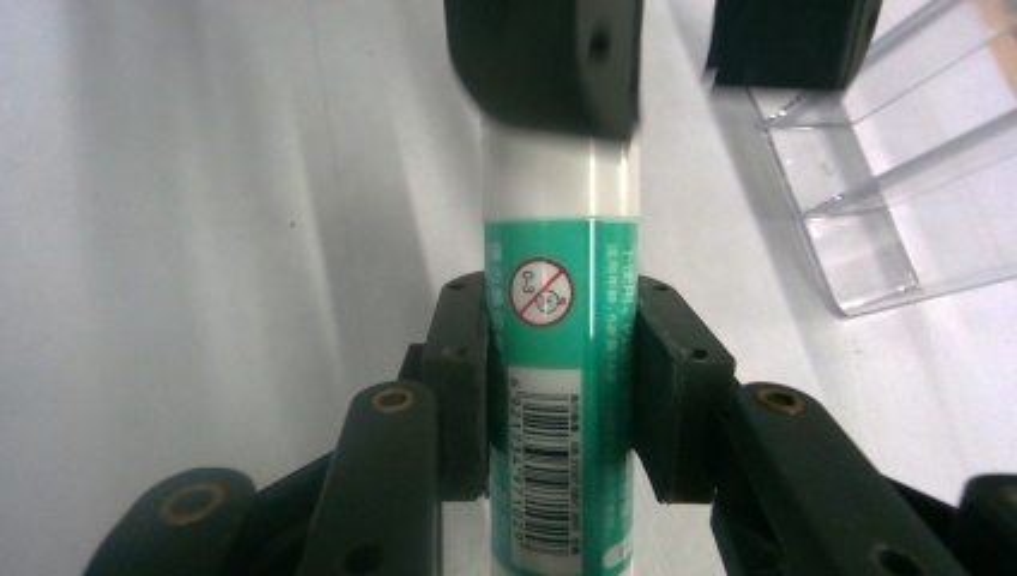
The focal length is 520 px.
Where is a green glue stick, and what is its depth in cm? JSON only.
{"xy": [560, 178], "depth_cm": 7.7}
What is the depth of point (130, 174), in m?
0.13
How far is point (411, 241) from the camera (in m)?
0.15
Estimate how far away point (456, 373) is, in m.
0.07
